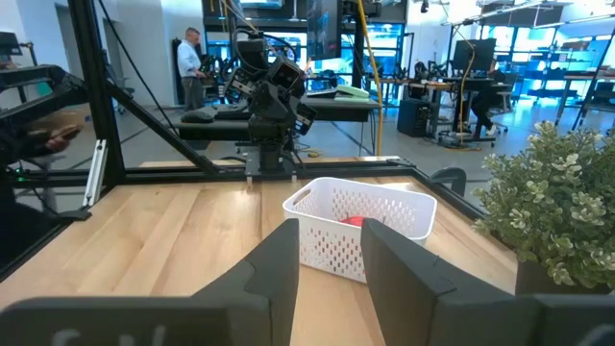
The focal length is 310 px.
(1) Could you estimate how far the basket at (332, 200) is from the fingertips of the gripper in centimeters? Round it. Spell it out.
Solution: Forty-three centimetres
